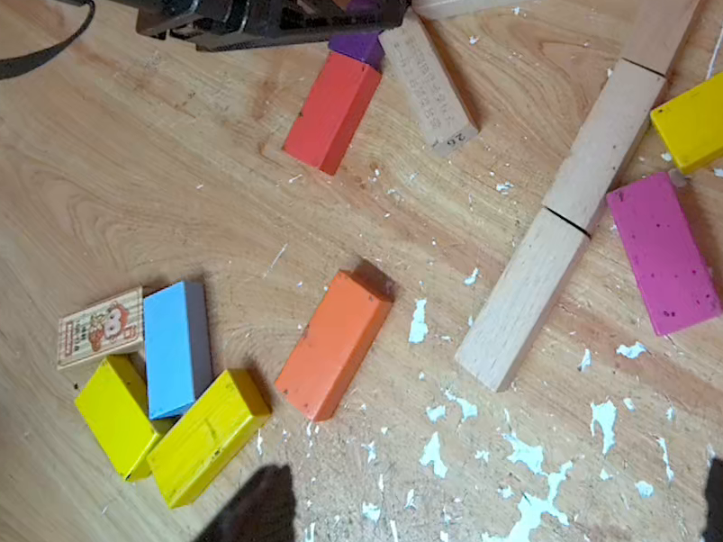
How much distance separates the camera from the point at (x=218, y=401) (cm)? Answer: 34.4 cm.
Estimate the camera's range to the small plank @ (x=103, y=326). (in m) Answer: 0.396 m.
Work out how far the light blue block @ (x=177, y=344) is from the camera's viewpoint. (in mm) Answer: 364 mm.
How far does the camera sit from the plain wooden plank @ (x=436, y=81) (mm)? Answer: 310 mm.
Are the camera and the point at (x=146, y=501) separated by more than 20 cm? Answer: Yes.
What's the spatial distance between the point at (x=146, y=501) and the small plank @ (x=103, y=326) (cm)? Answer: 9.1 cm.
